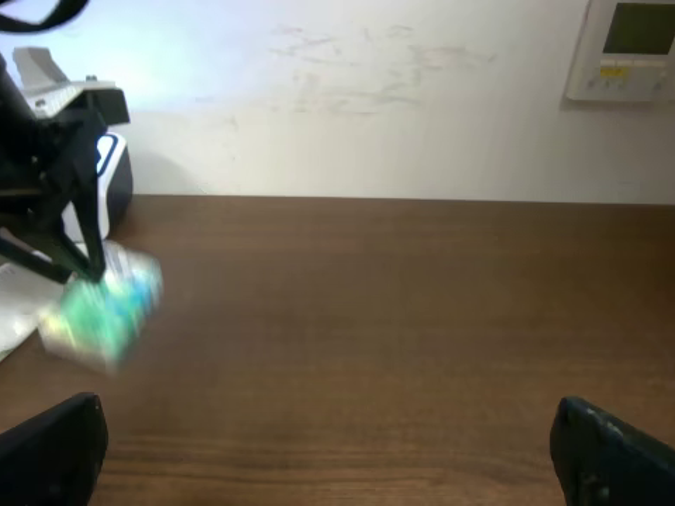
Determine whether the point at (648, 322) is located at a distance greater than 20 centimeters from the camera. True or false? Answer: True
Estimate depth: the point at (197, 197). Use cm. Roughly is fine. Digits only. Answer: 61
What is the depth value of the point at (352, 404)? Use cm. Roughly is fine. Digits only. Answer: 32
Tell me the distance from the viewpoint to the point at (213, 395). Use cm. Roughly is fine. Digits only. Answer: 32
